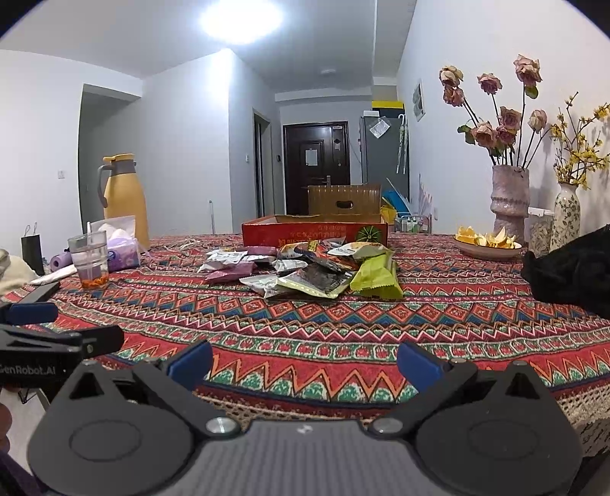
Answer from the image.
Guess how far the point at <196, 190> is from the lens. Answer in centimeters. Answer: That's 300.7 centimeters.
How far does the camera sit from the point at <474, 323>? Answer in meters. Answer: Roughly 0.272 meters from the viewpoint.
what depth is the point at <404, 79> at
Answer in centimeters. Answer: I'd say 254.2 centimeters.
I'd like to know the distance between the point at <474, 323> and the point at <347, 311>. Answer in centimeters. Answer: Close to 14.9 centimeters.
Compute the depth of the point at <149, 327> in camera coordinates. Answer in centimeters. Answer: Its depth is about 29.0 centimeters.
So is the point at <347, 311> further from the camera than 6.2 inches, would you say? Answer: yes
